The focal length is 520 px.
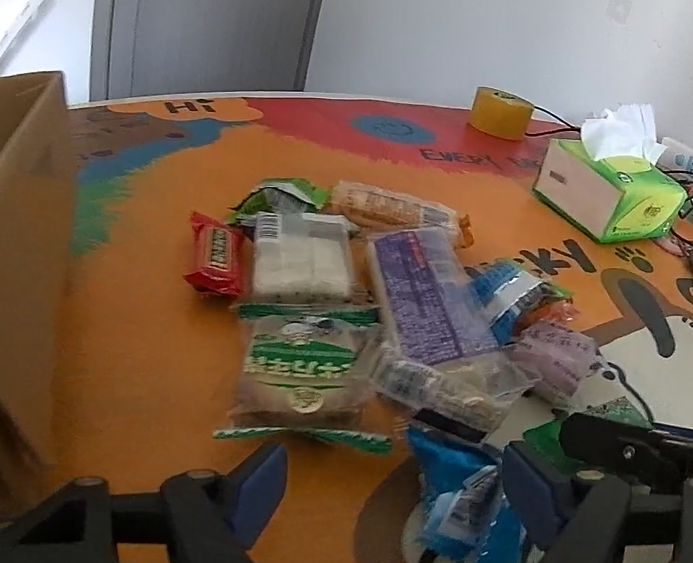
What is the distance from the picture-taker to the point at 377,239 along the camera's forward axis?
0.287 metres

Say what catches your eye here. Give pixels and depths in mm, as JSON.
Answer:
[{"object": "desk", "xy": [140, 435], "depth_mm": 177}, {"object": "blue snack packet", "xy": [464, 504], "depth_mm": 147}]

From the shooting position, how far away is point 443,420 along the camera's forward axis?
17.5 centimetres

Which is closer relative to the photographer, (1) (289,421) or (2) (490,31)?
(1) (289,421)

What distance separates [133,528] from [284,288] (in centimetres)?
15.7

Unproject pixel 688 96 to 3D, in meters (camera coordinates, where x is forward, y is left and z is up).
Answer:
(0.699, -0.573, 0.336)

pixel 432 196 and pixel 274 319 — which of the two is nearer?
pixel 274 319

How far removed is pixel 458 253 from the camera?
33.5 centimetres

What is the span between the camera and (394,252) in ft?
0.888

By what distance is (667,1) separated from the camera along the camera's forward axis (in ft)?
2.250

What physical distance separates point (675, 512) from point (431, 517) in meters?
0.084

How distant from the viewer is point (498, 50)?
1.075 m

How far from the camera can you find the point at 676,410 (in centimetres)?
24.1

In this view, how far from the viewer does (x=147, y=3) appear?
151.6 cm

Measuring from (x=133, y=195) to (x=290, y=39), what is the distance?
1787mm

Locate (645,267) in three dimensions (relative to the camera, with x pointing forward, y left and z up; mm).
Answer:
(386, -253, 17)

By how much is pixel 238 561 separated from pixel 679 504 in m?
0.081

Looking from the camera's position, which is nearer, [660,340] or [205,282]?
[205,282]
